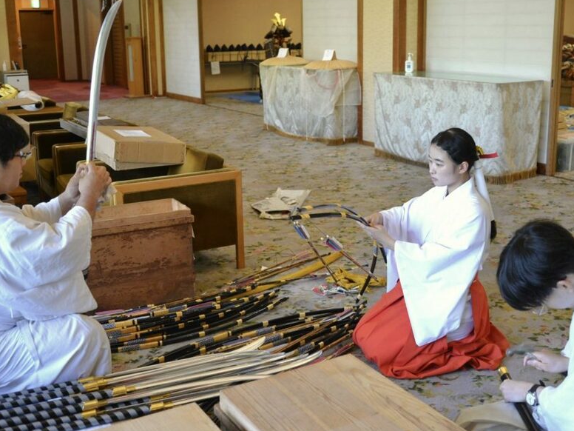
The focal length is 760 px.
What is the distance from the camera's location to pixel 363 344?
3.24 meters

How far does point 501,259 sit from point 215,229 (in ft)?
8.58

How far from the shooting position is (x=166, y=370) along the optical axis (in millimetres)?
2552

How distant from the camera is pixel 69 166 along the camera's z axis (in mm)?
5532

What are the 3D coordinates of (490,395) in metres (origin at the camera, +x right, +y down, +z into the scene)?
(0.79, 0.70, 2.95)

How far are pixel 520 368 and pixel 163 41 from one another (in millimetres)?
12640

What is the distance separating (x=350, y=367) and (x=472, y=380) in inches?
47.3

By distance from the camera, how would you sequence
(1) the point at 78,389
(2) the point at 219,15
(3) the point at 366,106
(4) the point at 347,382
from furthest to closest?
(2) the point at 219,15, (3) the point at 366,106, (1) the point at 78,389, (4) the point at 347,382

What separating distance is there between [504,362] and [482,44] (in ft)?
15.2

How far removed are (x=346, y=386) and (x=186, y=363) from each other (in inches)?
32.9

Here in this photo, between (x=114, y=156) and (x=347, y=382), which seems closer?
(x=347, y=382)

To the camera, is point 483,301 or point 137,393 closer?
point 137,393

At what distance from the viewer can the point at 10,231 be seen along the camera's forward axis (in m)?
2.33

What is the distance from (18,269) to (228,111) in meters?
10.1

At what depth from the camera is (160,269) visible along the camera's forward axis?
387 centimetres

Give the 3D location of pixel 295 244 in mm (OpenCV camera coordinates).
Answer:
(55, 185, 4925)

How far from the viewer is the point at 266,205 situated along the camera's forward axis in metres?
5.86

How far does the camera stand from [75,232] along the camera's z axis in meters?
2.44

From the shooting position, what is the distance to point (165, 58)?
48.5ft

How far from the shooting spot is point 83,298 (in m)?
2.59

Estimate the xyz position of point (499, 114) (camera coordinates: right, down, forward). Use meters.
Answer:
(1.77, -0.84, 6.33)

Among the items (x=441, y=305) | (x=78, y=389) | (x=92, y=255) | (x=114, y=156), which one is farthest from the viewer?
(x=114, y=156)

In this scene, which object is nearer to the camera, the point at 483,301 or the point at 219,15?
the point at 483,301
